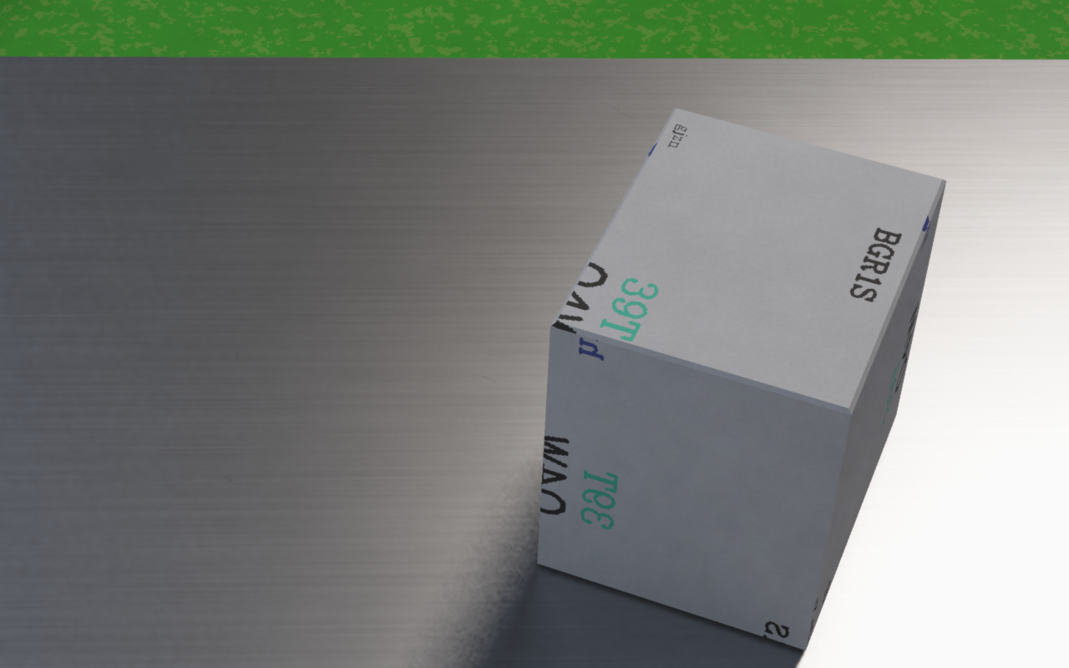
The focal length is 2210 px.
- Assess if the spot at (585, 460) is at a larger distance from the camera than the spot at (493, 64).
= No
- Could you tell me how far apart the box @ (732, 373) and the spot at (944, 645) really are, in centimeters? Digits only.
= 8.7
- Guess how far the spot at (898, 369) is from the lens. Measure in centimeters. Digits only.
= 47.3
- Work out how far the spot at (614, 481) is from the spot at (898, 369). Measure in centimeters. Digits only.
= 7.3
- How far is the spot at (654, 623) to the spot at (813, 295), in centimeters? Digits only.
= 8.0
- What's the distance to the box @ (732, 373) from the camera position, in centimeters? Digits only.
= 41.1
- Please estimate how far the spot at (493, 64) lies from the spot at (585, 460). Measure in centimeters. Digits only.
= 18.3
